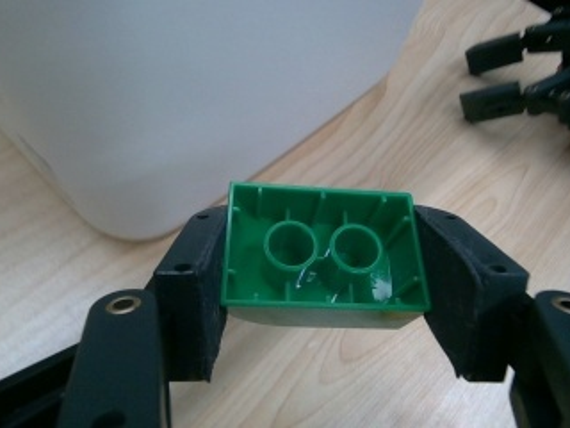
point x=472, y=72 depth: 32.5 cm
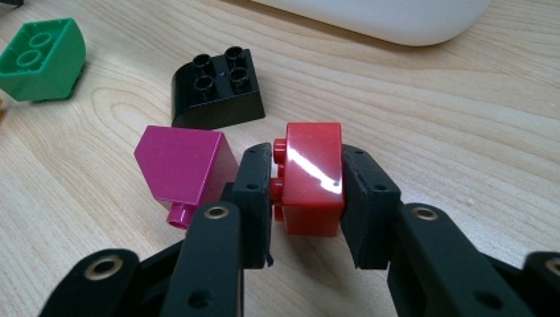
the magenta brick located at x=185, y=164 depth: 9.8 cm
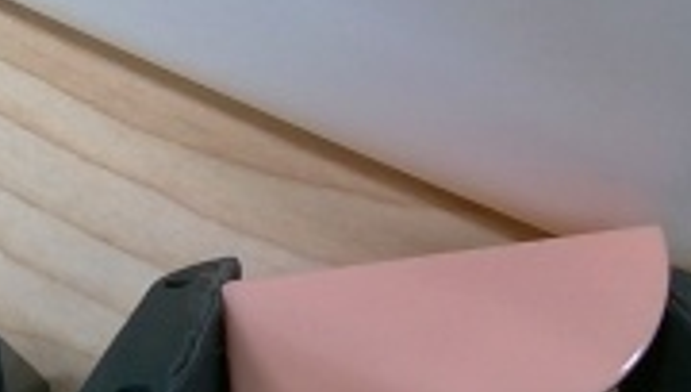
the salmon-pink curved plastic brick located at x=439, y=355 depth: 8.0 cm
